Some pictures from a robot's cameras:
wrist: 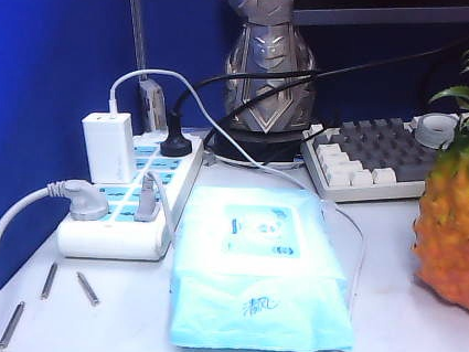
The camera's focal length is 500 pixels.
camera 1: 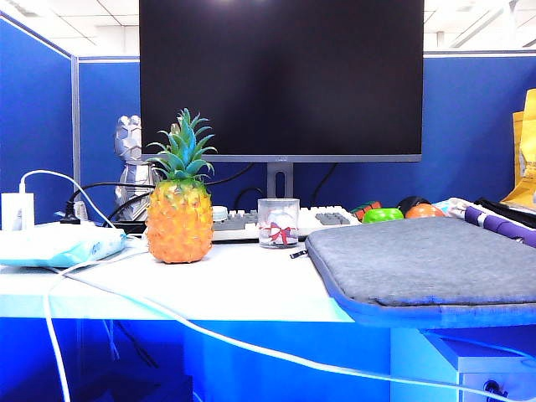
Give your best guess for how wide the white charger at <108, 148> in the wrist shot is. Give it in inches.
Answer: around 1.9 in
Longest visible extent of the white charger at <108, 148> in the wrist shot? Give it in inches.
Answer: around 2.9 in
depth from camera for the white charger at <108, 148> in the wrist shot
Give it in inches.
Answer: around 20.3 in
